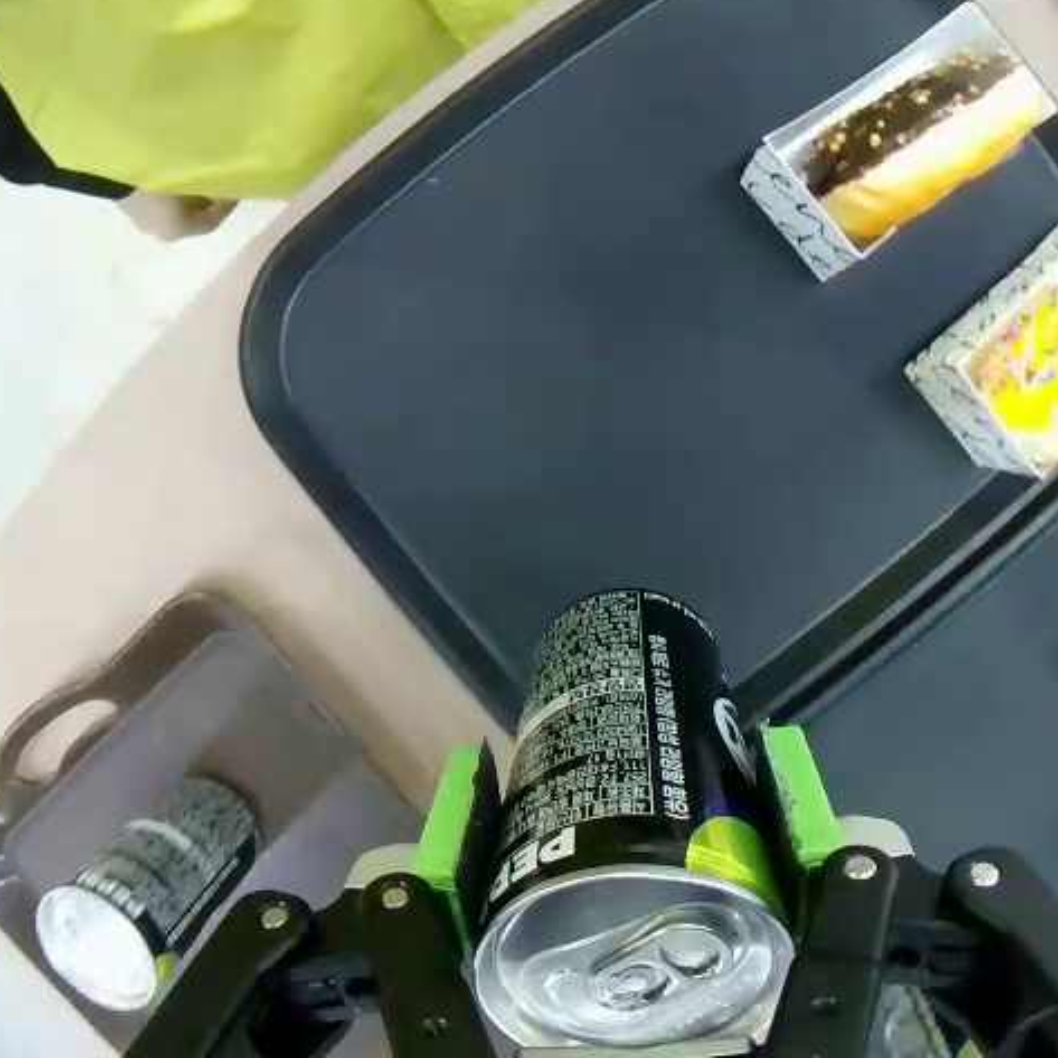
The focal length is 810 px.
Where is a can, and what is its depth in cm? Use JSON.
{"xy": [636, 933], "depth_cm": 10.3}
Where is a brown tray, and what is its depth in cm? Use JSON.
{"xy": [202, 694], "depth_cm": 32.0}
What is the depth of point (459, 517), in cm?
30.9
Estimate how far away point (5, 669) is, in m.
0.318
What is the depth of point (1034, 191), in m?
0.287
